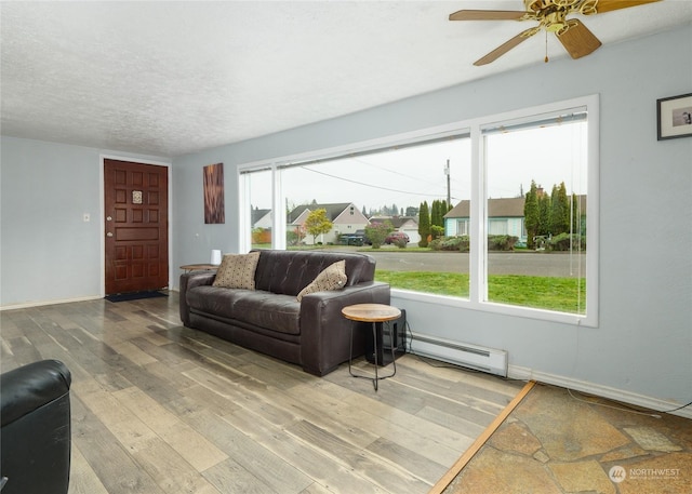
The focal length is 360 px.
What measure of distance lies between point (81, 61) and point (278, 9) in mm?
1697

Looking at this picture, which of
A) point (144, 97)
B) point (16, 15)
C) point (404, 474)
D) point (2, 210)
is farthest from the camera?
point (2, 210)

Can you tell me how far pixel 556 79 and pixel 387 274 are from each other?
2.22 m

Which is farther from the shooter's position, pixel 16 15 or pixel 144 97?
pixel 144 97

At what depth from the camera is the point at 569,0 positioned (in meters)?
1.60

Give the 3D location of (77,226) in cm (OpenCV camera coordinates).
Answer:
(-410, -31, 552)

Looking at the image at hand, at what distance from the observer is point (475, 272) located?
10.1 feet

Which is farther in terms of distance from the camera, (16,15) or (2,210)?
(2,210)

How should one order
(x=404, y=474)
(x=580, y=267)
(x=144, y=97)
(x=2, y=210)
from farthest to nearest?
(x=2, y=210) > (x=144, y=97) > (x=580, y=267) > (x=404, y=474)

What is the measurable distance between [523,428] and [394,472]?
88 centimetres

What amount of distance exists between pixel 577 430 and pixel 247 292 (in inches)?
115

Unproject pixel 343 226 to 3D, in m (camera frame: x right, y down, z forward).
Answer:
(-0.03, -0.25, 4.38)

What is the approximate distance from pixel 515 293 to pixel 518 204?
2.41 ft

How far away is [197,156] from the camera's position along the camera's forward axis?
6035 millimetres

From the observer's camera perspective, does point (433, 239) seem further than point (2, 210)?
No

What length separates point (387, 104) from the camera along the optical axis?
3600 millimetres

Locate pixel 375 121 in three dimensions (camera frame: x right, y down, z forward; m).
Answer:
(0.30, -1.29, 3.71)

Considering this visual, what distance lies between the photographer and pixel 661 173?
90.2 inches

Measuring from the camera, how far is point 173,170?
6.51 meters

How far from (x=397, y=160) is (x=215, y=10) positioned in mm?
2181

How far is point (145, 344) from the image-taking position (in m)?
3.57

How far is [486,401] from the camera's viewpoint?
2.42 meters

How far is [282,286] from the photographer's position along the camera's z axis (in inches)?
153
